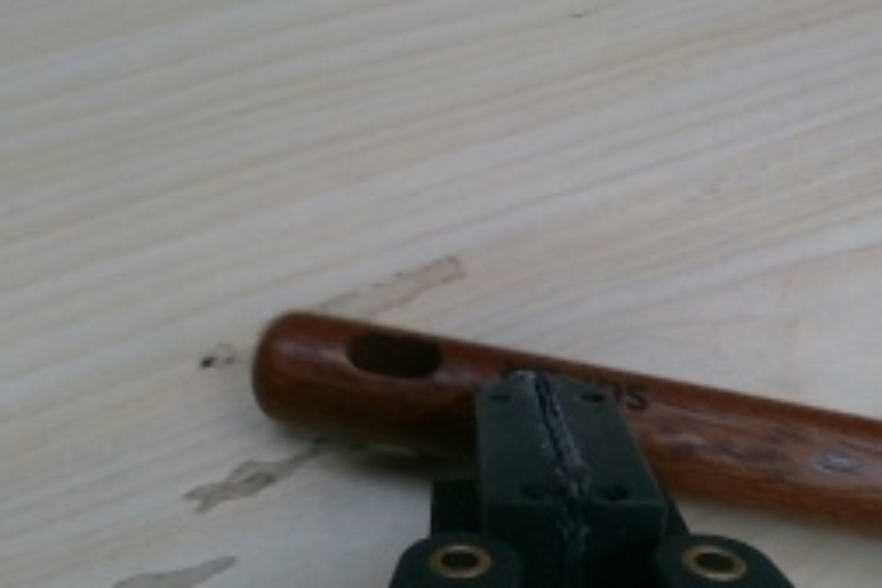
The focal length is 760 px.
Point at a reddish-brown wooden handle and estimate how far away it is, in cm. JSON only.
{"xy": [708, 446], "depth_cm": 9.4}
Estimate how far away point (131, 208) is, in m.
0.152
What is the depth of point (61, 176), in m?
0.155
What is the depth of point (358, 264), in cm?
14.6
